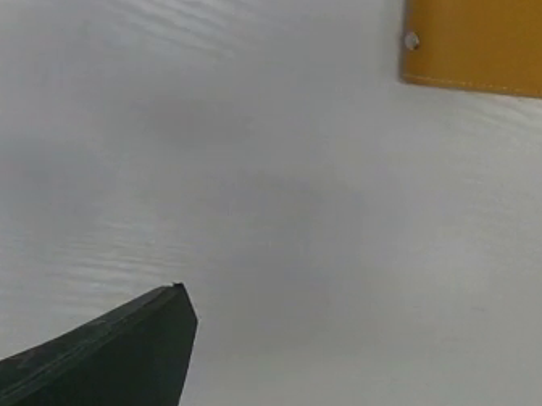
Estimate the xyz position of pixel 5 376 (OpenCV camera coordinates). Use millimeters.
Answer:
(-35, 23, 102)

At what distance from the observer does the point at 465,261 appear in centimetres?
29.5

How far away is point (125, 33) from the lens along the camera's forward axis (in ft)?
0.791

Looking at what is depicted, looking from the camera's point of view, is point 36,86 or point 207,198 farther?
point 207,198

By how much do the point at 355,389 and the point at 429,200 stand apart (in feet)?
0.285

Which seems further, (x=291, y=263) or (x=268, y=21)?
(x=291, y=263)

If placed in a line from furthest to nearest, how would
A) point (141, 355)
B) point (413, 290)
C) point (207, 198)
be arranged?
point (413, 290)
point (207, 198)
point (141, 355)

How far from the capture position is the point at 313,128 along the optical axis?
264 millimetres

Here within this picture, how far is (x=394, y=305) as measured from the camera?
29.1 cm

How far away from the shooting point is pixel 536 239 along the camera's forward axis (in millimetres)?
302

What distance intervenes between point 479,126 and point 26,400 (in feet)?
0.747

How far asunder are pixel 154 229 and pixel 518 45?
15.2 cm

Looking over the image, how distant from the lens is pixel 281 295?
0.909 feet

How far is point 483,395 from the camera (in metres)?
0.316

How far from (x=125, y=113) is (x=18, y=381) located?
158mm

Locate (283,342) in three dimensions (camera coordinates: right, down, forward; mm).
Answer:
(6, 56, 282)

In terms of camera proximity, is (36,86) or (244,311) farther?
(244,311)

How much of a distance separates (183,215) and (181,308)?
0.113 metres

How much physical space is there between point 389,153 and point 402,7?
56mm

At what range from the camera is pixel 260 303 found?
276 mm

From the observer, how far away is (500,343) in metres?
0.311

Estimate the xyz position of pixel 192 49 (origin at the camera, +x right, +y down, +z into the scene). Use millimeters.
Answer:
(-25, -52, 247)

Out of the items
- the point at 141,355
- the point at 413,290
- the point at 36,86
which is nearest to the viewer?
the point at 141,355
